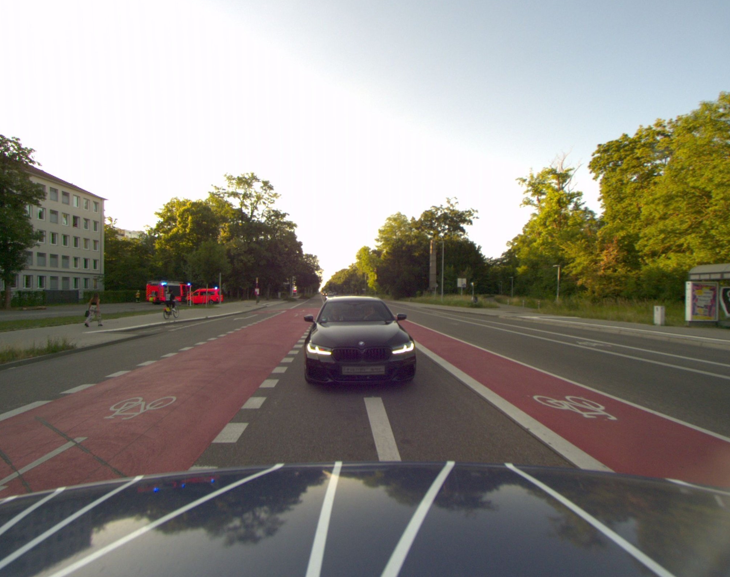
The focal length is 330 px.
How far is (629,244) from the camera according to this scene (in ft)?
105

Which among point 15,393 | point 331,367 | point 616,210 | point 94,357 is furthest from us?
point 616,210

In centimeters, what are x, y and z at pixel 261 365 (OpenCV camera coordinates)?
(-245, 179, 755)

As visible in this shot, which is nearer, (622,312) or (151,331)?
(151,331)

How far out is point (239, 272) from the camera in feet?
170

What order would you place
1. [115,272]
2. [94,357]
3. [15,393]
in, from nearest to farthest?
[15,393] < [94,357] < [115,272]

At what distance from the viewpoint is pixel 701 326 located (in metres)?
17.1

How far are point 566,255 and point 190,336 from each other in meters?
33.6

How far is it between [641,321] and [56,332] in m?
28.2

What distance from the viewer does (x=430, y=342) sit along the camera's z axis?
435 inches

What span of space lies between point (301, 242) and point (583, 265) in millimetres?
39343

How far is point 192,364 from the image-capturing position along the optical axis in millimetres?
7689

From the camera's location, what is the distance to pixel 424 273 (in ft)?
217

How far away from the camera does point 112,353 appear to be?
30.5 feet

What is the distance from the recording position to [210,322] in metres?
18.6

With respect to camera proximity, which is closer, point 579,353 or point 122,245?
point 579,353

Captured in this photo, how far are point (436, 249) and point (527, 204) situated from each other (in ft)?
62.7

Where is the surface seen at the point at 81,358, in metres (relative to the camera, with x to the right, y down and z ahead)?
(-7.89, 1.95, 8.52)

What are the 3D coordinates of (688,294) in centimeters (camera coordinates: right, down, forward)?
(1524, 31, 1715)

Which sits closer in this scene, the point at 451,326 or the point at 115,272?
the point at 451,326

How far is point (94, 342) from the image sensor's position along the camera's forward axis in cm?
1057

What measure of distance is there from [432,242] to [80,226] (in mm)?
60328

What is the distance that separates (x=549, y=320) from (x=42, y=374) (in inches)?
913
